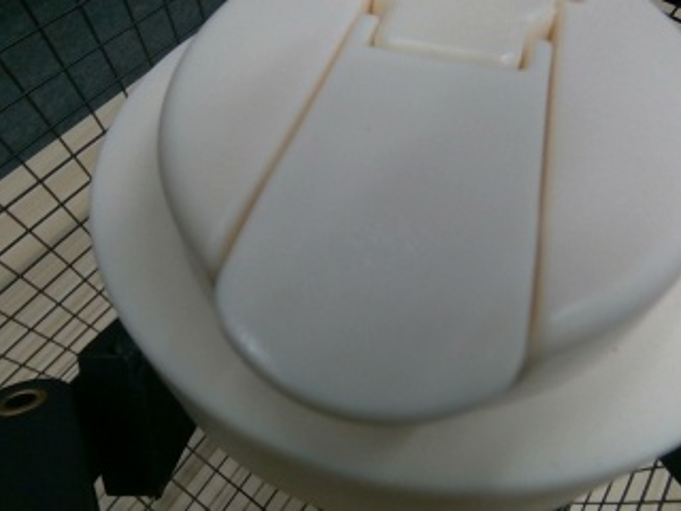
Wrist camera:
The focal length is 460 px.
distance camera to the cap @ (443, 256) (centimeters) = 5.1
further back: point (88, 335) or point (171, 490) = point (88, 335)
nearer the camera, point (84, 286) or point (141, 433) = point (141, 433)
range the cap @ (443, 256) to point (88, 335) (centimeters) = 23.6
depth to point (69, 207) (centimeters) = 27.1
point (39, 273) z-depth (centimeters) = 25.3
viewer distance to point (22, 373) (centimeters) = 22.9
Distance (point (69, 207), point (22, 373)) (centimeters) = 9.4
